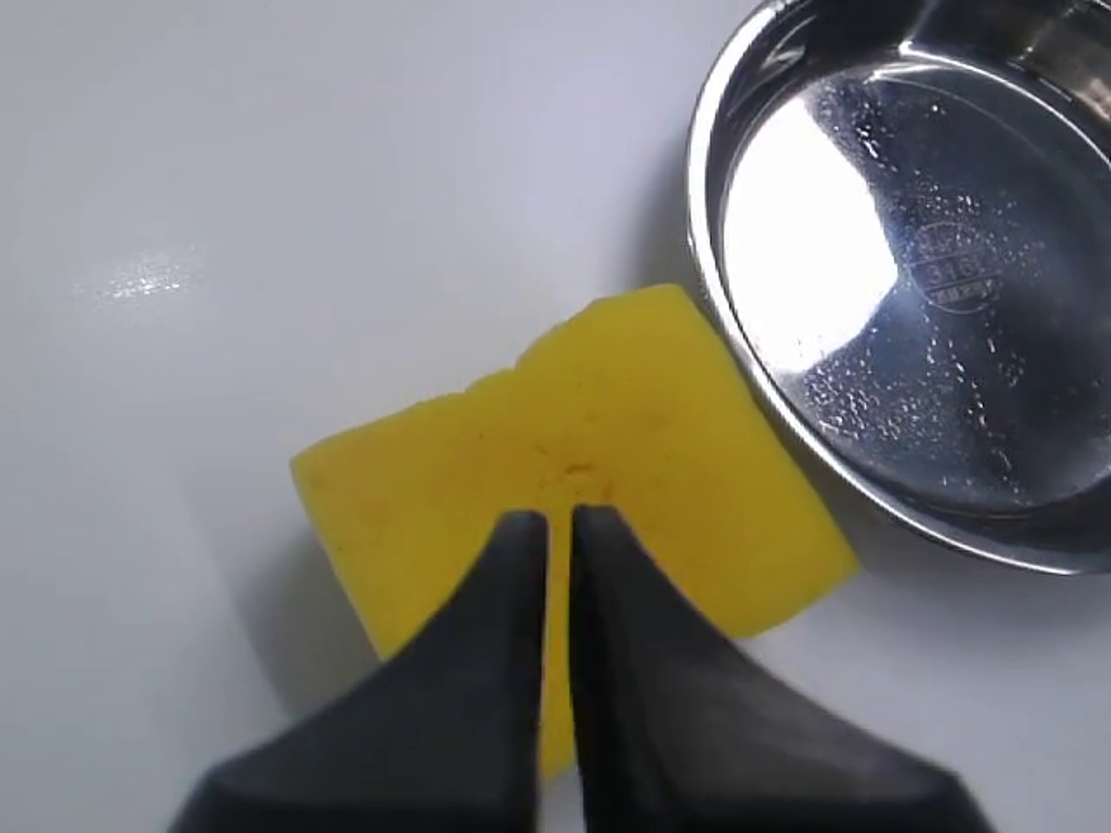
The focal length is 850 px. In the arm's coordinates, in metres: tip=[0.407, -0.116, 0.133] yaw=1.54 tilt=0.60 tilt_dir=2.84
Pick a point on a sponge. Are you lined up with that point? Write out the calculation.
Sponge: at (695, 471)
Where the gripper would land if it went straight down: (463, 584)
Gap right in the image ≈ 0.058 m
Gap up in the image ≈ 0.032 m
Image right, in the arm's axes = (cos(yaw), sin(yaw)) = (cos(1.54), sin(1.54)) = (0.031, 1.000)
Image up, in the arm's axes = (-sin(yaw), cos(yaw)) = (-1.000, 0.031)
Move = gap right × image right + gap up × image up = 0.058 × (0.031, 1.000) + 0.032 × (-1.000, 0.031) = (-0.030, 0.059) m
Goal = tip + move = (0.407, -0.116) + (-0.030, 0.059) = (0.377, -0.057) m
Length of the move = √((-0.030)² + 0.059²) = 0.066 m
Lined up (within 0.02 m)? 0.066 ≥ 0.02, so no
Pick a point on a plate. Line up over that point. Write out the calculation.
Plate: at (703, 195)
Where the gripper would land if it went straight down: (463, 584)
Gap right in the image ≈ 0.075 m
Gap up in the image ≈ 0.128 m
Image right, in the arm's axes = (cos(yaw), sin(yaw)) = (cos(1.54), sin(1.54)) = (0.031, 1.000)
Image up, in the arm's axes = (-sin(yaw), cos(yaw)) = (-1.000, 0.031)
Move = gap right × image right + gap up × image up = 0.075 × (0.031, 1.000) + 0.128 × (-1.000, 0.031) = (-0.126, 0.079) m
Goal = tip + move = (0.407, -0.116) + (-0.126, 0.079) = (0.281, -0.037) m
Length of the move = √((-0.126)² + 0.079²) = 0.149 m
Lined up already (within 0.02 m)? 0.149 ≥ 0.02, so no
